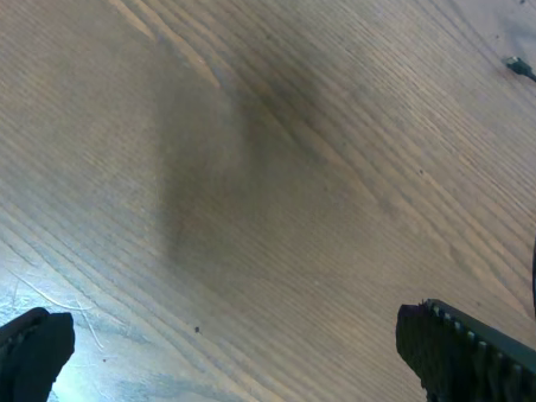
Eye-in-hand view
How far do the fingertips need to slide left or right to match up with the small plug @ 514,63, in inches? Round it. 11 to the right
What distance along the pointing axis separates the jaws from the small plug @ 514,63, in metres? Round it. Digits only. 0.33
